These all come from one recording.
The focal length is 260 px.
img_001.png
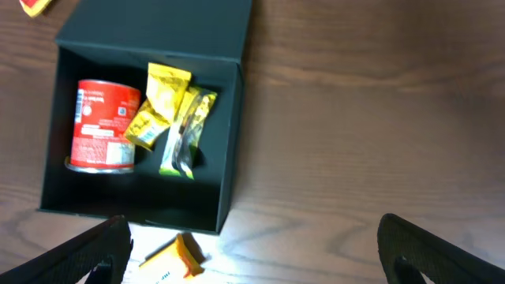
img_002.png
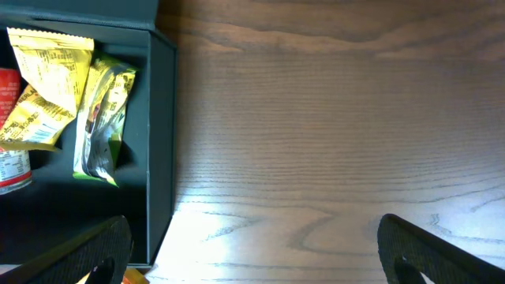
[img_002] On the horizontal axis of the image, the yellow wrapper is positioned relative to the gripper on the left.
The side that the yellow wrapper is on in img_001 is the left.
